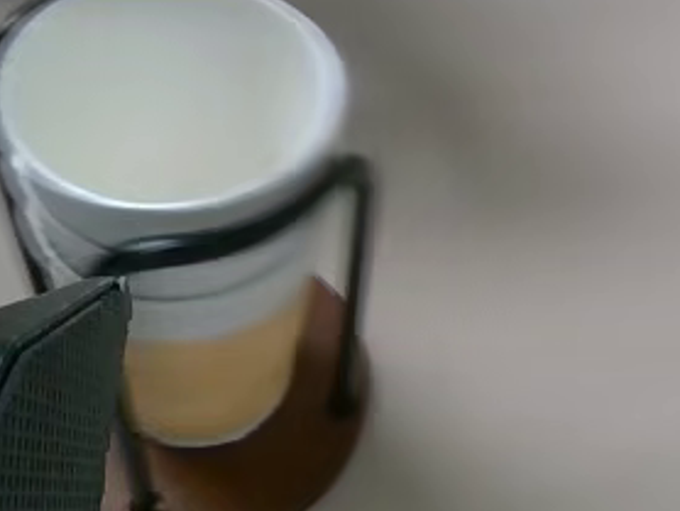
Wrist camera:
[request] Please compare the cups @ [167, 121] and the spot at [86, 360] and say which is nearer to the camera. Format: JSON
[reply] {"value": "spot at [86, 360]"}
